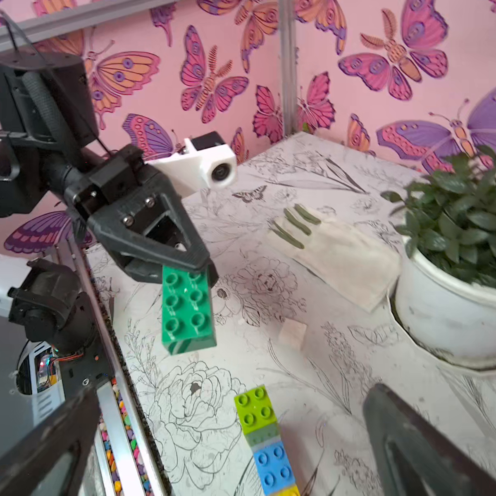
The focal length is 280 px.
How far away from the viewer does the round white plastic plant pot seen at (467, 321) sit in centimeters? Roughly is fine.

The scene depth at the round white plastic plant pot is 30 cm.

How far laterally do the gripper fingers have to travel to be aligned with the round white plastic plant pot in centimeters? Roughly is fine.

The left/right displacement of the round white plastic plant pot relative to the tool tip is 25 cm to the right.

